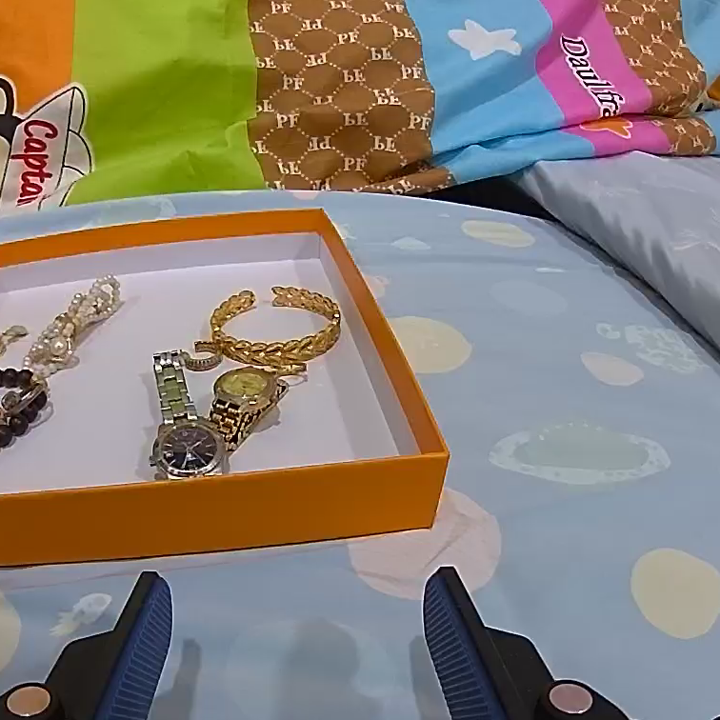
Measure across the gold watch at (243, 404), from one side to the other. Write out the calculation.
Actual size ≈ 2.2 cm
Edges: (215, 380), (261, 420)
Apparent size = √((261 − 215)² + (420 − 380)²) = 61 px
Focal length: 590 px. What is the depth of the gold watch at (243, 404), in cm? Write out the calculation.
Depth = focal length × actual size ÷ apparent size = 590 × 2.2 ÷ 61 = 21.3 cm
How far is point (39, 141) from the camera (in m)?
0.390
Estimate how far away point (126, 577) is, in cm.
16.4
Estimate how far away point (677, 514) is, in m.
0.178
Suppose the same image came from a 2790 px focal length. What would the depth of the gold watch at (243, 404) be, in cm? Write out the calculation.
Depth = focal length × actual size ÷ apparent size = 2790 × 2.2 ÷ 61 = 100.6 cm
